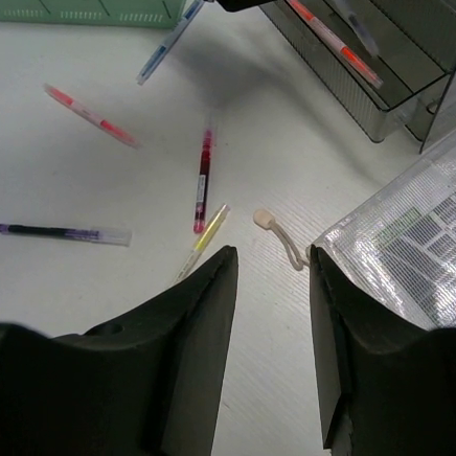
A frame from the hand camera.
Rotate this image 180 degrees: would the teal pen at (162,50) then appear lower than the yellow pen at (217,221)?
yes

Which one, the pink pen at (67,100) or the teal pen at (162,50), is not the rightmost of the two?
the pink pen

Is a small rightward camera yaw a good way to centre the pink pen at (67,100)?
no

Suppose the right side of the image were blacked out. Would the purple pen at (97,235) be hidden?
no

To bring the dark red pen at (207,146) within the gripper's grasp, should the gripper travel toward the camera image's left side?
yes

